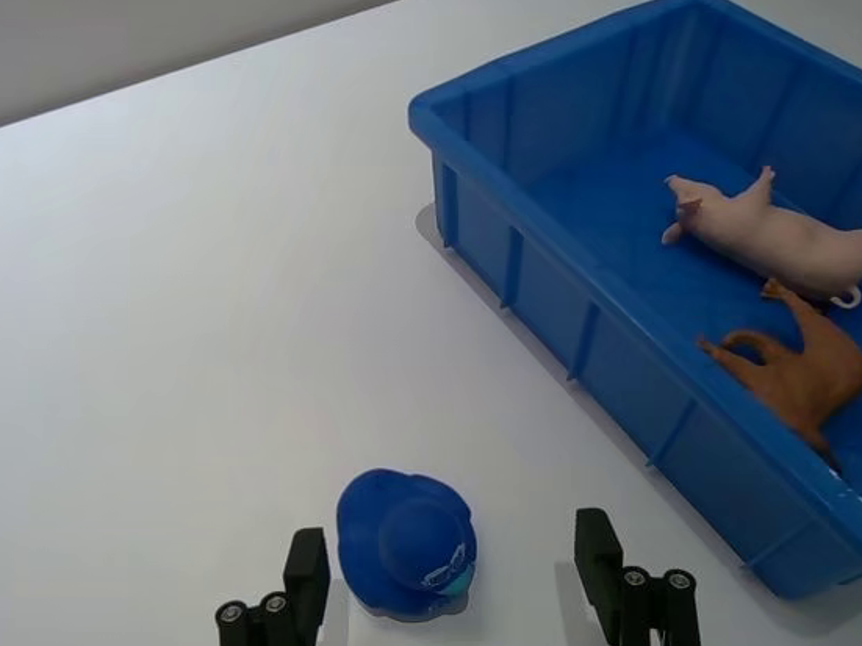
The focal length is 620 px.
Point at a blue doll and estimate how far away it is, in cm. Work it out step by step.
Pixel: (405, 541)
Edges: (406, 474), (406, 620)
Size in the image = 620 − 474 = 146 px
Physical size ≈ 4.5 cm
Distance = focal length × physical size ÷ size in the image = 620 × 4.5 ÷ 146 = 19.1 cm
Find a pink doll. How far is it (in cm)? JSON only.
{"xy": [772, 235], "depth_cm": 26.4}
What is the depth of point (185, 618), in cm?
20.6
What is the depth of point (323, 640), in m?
0.202
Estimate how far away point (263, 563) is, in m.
0.217
